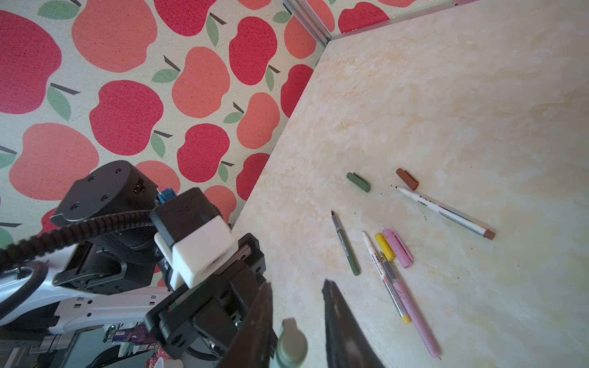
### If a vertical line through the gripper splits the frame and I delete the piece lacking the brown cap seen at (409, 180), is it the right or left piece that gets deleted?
Left.

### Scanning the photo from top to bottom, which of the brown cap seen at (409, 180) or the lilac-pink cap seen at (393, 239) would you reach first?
The brown cap.

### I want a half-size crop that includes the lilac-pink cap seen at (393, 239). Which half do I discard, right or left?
Left.

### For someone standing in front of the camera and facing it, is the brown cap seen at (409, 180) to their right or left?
Left.

